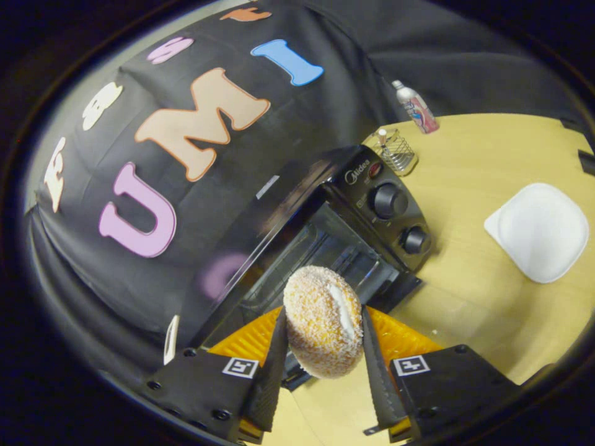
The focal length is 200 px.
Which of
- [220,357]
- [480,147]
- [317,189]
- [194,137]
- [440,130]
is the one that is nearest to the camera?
[220,357]

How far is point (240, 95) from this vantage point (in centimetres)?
50.5

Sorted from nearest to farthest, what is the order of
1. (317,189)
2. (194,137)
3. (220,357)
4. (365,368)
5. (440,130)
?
(220,357) → (317,189) → (365,368) → (440,130) → (194,137)

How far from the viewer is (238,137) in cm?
55.2

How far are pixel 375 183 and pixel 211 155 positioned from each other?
54.2cm

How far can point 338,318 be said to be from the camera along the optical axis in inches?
4.36

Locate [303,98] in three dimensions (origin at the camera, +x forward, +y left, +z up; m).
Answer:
(0.573, -0.001, 0.489)

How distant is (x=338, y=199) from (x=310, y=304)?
0.089m

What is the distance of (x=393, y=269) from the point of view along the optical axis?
0.221 metres

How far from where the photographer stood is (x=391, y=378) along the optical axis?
0.156ft

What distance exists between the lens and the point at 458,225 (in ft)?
0.735

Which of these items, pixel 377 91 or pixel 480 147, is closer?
pixel 480 147

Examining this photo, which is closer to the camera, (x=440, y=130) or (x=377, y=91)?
(x=440, y=130)

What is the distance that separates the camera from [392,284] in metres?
0.218

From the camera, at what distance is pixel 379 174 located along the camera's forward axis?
0.509 ft

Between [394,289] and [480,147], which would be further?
[480,147]

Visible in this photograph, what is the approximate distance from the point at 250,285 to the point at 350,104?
2.556 ft

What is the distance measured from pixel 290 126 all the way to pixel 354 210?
563 mm

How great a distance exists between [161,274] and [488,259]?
2.729ft

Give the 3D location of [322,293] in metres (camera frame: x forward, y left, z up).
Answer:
(0.125, -0.015, -0.053)

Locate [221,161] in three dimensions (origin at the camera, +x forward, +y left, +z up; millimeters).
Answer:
(558, 233, 209)

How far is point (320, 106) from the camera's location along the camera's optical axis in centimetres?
59.9

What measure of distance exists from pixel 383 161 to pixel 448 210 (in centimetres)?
19.6
